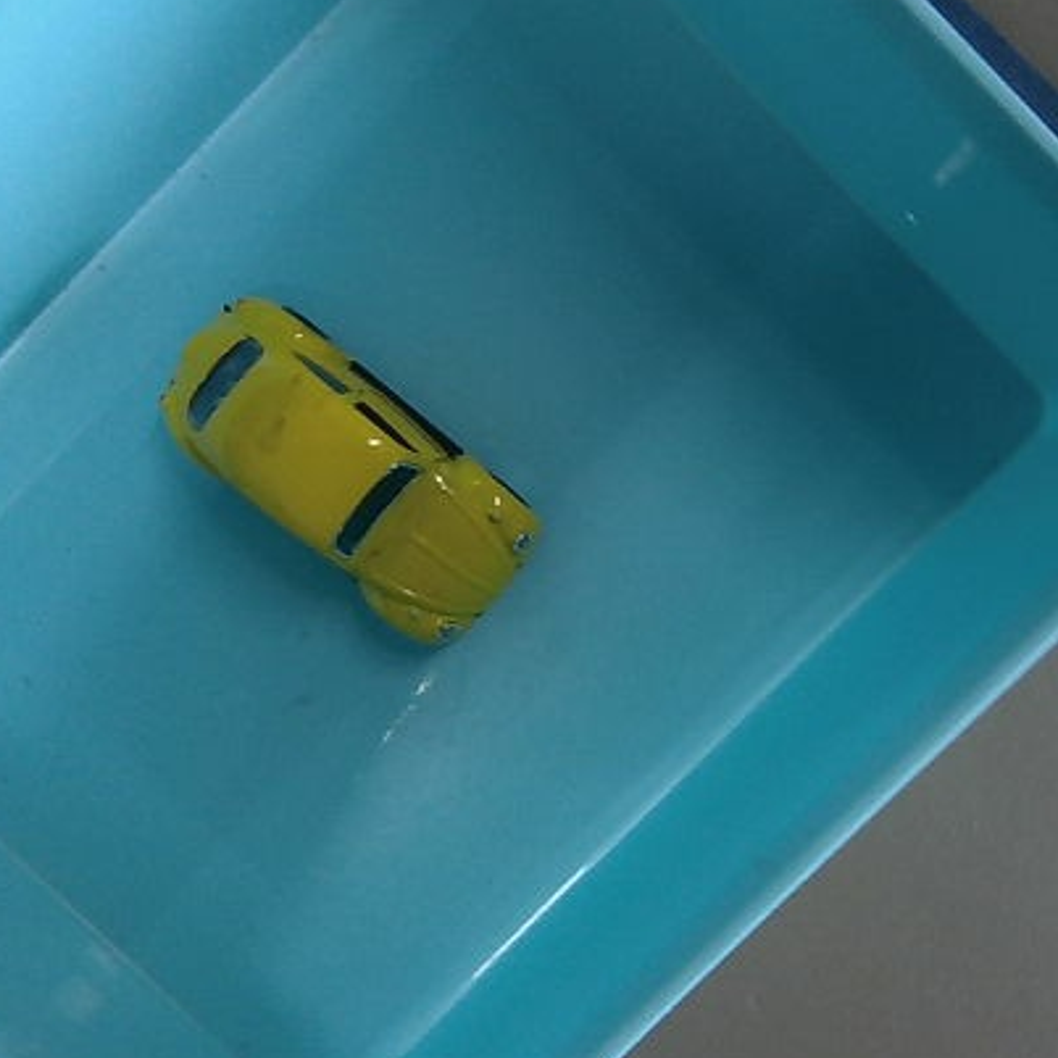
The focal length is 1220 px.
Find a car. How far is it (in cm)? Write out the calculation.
Position in the image: (280, 414)
Endpoints: (190, 340), (498, 595)
Size in the image = √((498 - 190)² + (595 - 340)²) = 400 px
Real size ≈ 10.8 cm
Distance from the camera = focal length × real size / size in the image = 1220 × 10.8 / 400 = 32.9 cm
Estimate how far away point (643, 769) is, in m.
0.353
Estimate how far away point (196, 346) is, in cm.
32.9
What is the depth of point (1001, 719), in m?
0.356
